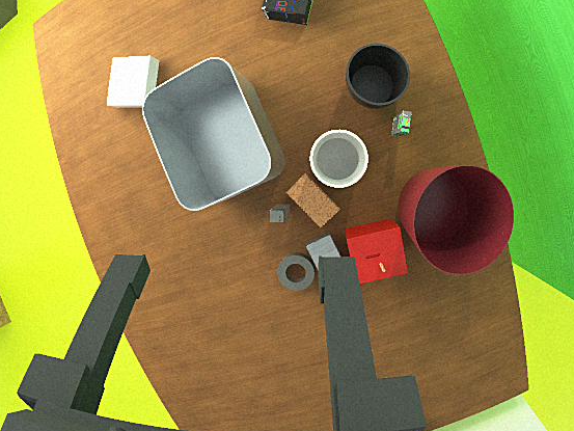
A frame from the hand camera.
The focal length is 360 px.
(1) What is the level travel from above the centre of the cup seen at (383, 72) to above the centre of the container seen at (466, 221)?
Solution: About 8.4 inches.
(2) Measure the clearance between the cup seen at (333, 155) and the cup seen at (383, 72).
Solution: About 1.9 inches.
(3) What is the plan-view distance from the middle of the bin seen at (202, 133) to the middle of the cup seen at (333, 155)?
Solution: About 6.8 inches.
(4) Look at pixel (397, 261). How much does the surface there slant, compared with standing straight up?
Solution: About 90°.
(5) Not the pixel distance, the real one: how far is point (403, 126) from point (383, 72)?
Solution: About 4.7 inches.
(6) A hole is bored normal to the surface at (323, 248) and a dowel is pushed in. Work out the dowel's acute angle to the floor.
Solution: About 90°.
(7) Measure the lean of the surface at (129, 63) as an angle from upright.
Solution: About 90°.
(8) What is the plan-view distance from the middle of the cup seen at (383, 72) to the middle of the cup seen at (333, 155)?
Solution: About 5.0 inches.
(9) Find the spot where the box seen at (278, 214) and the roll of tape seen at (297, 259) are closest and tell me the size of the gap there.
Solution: About 2.4 inches.
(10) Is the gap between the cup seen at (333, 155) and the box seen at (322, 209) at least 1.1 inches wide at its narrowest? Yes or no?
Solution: No.
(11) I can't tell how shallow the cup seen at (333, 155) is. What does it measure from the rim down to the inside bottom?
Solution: About 4.2 inches.
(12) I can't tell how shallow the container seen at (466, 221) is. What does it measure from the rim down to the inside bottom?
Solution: About 5.6 inches.
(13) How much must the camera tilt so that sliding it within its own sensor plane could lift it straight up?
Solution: About 79°.
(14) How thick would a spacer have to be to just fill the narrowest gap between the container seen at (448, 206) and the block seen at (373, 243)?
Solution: About 0.3 inches.
